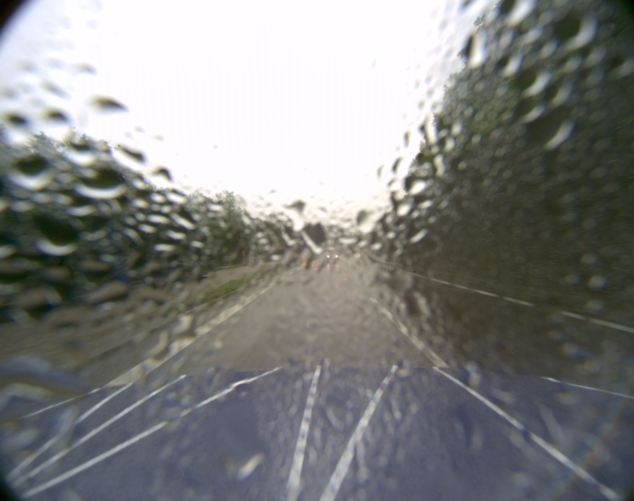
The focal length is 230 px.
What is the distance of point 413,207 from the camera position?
23.5 meters

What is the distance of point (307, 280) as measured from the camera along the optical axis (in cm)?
1250

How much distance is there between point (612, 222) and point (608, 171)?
1.61 m

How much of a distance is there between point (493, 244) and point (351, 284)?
6463mm

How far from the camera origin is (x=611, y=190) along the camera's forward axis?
19.9 ft

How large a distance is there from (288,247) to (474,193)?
57.2 m

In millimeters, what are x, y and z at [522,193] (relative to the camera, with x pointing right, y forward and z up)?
(8267, 9042, 2305)

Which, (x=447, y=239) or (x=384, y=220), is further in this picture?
(x=384, y=220)

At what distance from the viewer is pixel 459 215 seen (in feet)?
43.8

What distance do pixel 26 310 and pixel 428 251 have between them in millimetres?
19074

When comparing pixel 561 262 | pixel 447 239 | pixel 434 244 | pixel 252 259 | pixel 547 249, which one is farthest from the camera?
pixel 252 259

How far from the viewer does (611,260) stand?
18.4 ft

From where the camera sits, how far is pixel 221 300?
7462 mm

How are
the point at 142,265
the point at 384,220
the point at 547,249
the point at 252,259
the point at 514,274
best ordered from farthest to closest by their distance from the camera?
the point at 384,220, the point at 252,259, the point at 142,265, the point at 514,274, the point at 547,249

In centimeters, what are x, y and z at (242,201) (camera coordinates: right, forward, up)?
(-1709, 5245, 1117)

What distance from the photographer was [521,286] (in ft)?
26.3

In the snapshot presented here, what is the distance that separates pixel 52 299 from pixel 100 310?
111 centimetres

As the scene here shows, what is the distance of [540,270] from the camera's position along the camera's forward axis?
24.3 ft

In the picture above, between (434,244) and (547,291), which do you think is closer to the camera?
(547,291)

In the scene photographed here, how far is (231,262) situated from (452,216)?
891 inches

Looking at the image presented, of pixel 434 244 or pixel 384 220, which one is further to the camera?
pixel 384 220

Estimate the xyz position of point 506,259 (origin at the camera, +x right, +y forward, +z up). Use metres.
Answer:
(7.56, 8.96, -0.39)

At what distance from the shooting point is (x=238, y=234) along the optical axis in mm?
37859
